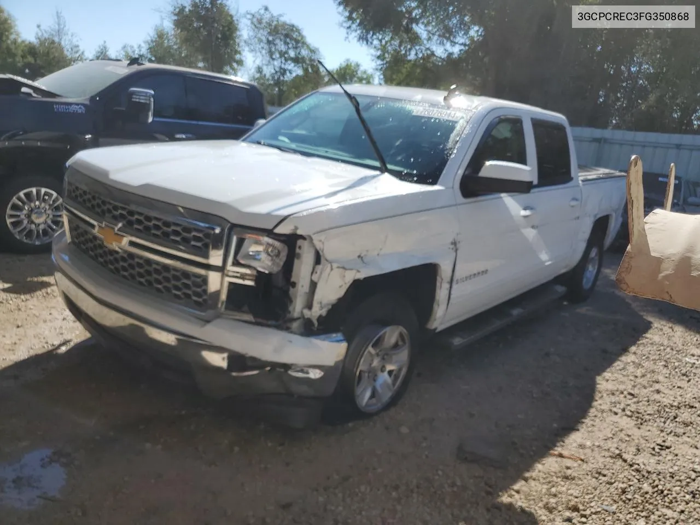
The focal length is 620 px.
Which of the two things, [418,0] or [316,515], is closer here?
[316,515]

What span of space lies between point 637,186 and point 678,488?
1.88m

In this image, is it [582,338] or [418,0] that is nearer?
[582,338]

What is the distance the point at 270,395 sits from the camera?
3014 millimetres

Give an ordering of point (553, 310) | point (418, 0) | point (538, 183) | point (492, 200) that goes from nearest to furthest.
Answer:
1. point (492, 200)
2. point (538, 183)
3. point (553, 310)
4. point (418, 0)

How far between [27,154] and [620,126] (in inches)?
762

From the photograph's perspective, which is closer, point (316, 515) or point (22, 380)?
point (316, 515)

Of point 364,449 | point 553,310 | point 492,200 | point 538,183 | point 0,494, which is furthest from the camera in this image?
point 553,310

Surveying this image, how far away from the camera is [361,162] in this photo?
3943mm

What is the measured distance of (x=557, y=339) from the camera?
18.4 ft

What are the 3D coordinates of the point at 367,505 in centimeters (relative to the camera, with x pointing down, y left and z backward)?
(115, -8, -293)

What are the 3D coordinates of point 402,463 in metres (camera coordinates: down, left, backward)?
(1.07, -0.28, -3.31)

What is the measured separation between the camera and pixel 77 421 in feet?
10.9

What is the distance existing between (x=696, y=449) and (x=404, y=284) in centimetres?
215

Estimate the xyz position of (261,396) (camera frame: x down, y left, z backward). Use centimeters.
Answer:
(65, 43, -302)

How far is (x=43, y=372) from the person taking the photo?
3.79 m

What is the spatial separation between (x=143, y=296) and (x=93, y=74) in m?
4.74

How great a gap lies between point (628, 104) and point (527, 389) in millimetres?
18604

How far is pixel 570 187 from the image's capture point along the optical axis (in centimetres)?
547

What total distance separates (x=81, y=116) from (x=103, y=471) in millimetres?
4280

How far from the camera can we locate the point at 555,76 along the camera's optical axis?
1894cm

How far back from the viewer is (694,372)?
5172 millimetres

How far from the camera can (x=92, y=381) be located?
374 centimetres
